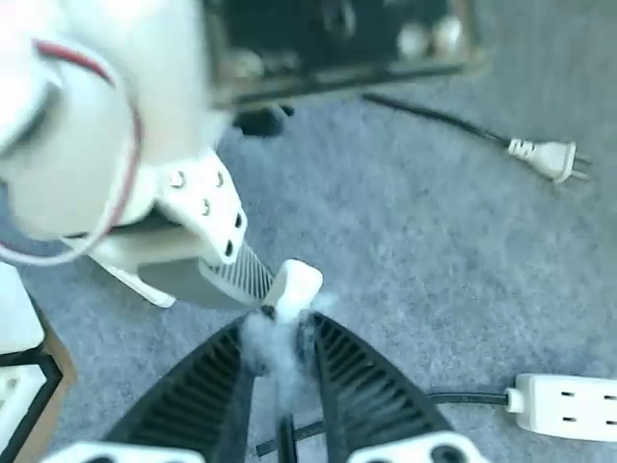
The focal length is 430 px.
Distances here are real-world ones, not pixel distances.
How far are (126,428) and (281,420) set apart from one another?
0.045 metres

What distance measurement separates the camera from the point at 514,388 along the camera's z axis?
0.238 metres

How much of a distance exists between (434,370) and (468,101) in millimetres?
166

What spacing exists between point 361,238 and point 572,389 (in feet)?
0.438

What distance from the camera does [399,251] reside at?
0.247 meters

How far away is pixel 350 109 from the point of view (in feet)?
0.868

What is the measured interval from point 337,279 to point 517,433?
0.126m

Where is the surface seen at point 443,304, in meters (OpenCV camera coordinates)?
(0.070, 0.040, 0.242)

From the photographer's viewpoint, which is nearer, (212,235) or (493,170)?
(212,235)

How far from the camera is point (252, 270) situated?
0.529ft

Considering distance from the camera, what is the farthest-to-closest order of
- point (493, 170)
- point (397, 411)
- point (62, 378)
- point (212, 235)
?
point (493, 170)
point (62, 378)
point (212, 235)
point (397, 411)

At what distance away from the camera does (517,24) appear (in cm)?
29.6

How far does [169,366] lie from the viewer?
0.219m

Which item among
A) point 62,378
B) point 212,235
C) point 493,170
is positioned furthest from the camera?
point 493,170

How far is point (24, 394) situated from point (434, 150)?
9.74 inches

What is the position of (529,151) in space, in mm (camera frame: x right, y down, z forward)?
(130, -49, 269)

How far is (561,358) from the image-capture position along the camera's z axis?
0.245 m

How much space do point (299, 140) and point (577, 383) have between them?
0.654 ft

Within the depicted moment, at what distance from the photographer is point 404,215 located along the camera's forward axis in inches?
9.93

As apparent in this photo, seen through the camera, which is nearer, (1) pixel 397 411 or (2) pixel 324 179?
(1) pixel 397 411

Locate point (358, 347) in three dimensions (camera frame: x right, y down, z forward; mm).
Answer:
(10, 29, 108)

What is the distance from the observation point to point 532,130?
0.277m

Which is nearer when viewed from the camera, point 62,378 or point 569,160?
point 62,378
